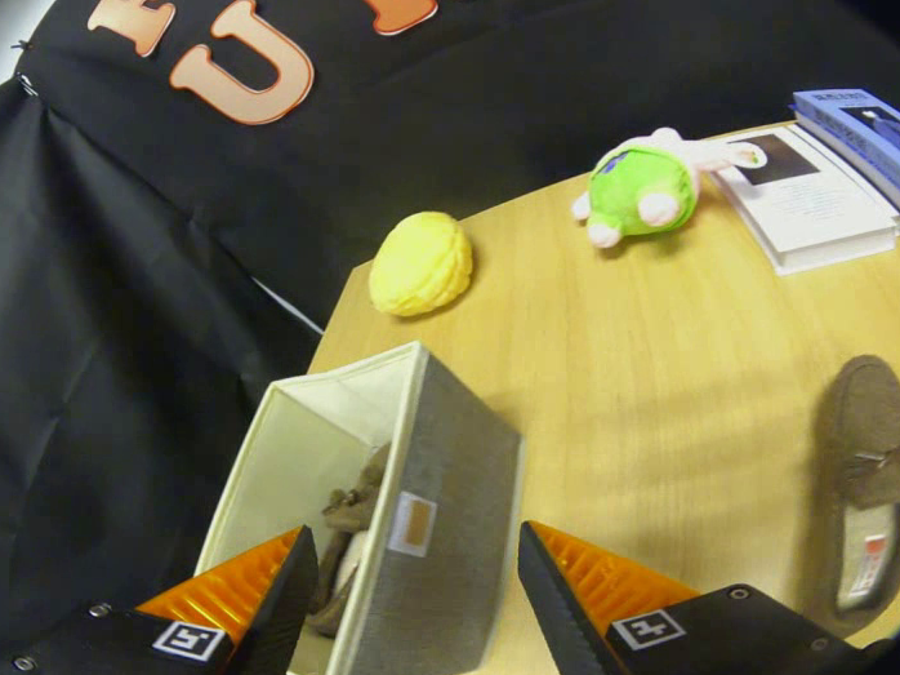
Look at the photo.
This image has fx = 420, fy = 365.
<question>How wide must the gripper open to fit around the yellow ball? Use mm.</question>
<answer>153 mm</answer>
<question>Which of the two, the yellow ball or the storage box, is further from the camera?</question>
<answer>The yellow ball</answer>
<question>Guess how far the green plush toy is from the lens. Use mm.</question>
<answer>338 mm</answer>
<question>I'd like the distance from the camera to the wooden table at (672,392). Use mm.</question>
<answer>316 mm</answer>
